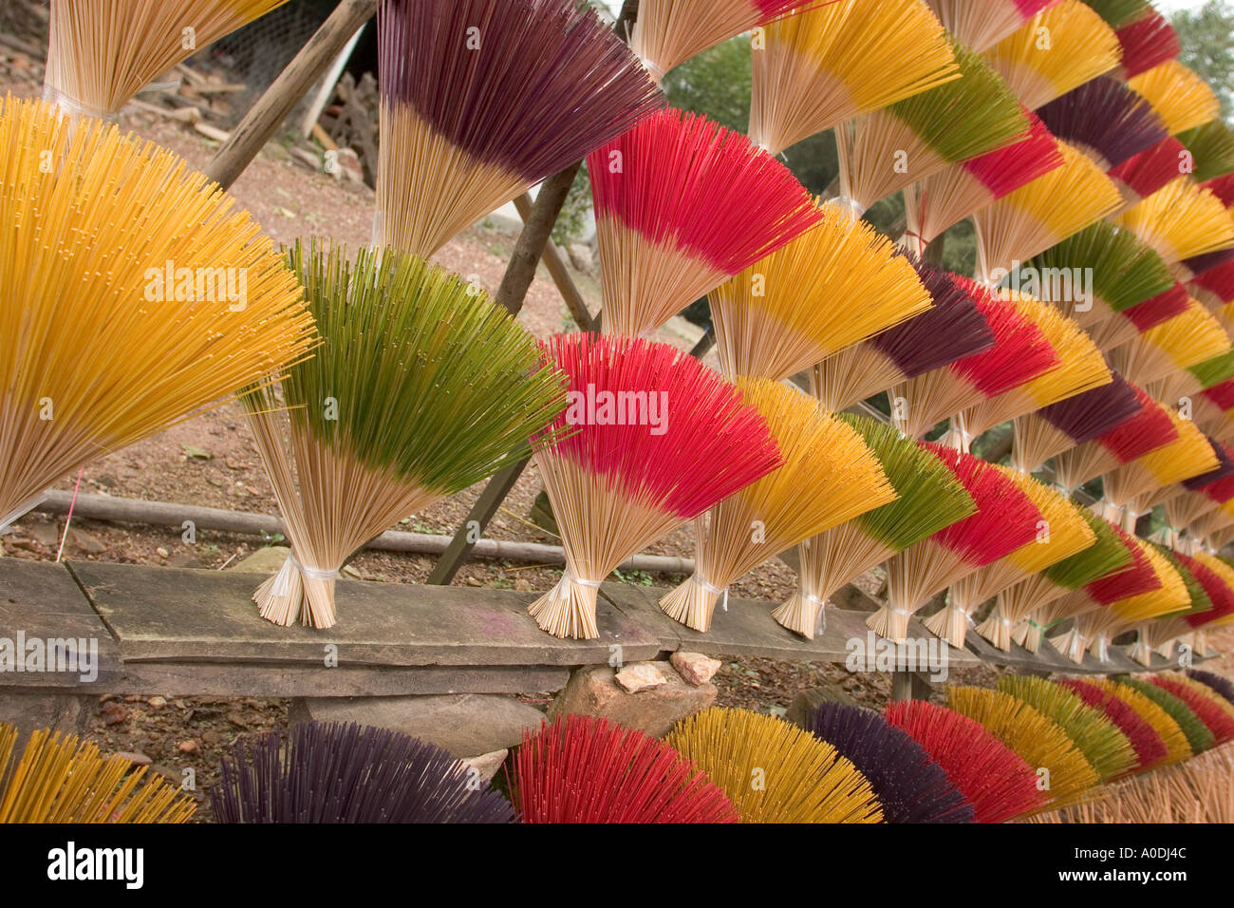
Seen from the camera, the wooden plank seen at <357, 636> lies at a depth of 1.47 m.
